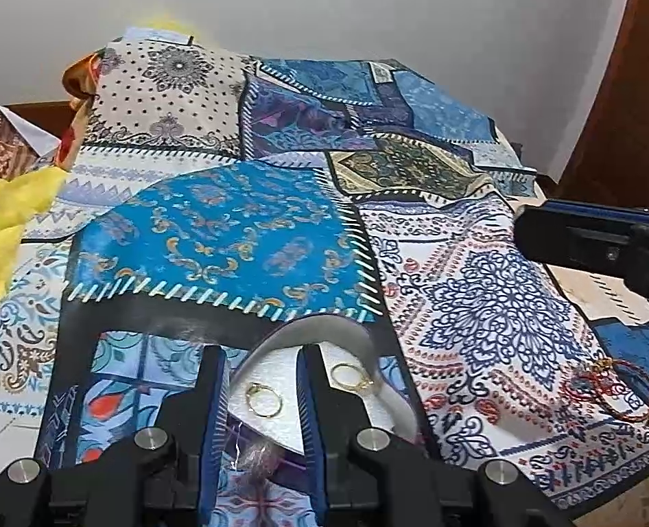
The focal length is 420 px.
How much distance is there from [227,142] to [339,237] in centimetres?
29.1

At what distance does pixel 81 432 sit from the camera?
181mm

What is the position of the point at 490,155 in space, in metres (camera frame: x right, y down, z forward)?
(0.319, -0.199, 0.736)

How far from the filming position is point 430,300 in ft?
1.053

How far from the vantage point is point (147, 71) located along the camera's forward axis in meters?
0.529

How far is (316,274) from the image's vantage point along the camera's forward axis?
317 mm

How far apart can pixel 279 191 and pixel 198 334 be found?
0.703 feet

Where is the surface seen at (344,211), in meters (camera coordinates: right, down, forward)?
(0.018, -0.047, 0.381)

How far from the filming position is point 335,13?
134.8cm

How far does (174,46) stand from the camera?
563 mm

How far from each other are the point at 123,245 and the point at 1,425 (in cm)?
14.9

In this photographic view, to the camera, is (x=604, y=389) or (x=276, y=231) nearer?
(x=604, y=389)

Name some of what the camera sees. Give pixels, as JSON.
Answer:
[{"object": "white tray", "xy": [318, 335]}]

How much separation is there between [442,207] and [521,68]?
5.739ft

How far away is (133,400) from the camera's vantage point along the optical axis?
0.667 feet

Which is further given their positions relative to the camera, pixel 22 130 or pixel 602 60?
pixel 602 60

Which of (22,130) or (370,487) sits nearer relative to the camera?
(370,487)

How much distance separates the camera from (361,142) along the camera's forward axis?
0.559 metres
